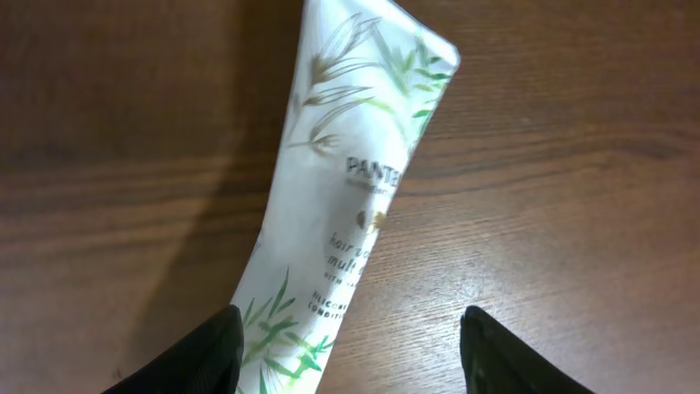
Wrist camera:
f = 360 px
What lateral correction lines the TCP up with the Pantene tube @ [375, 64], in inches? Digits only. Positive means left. -0.4
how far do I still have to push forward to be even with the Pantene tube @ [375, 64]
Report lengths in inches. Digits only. 3.0
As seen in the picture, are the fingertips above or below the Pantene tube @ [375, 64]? below
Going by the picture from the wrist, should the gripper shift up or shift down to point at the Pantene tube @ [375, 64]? up
